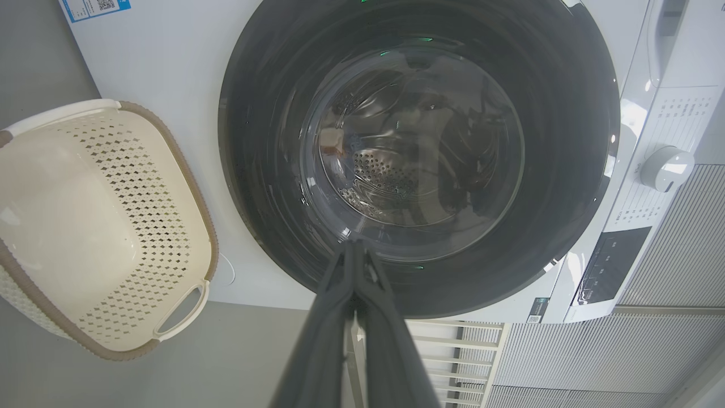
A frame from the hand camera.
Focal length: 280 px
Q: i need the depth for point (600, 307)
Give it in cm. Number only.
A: 43.1
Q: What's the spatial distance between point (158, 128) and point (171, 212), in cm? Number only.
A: 13.9
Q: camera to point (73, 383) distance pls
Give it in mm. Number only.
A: 358
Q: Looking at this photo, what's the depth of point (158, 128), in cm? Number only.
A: 36.5
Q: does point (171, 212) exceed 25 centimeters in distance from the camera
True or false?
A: true
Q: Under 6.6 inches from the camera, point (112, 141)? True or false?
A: false
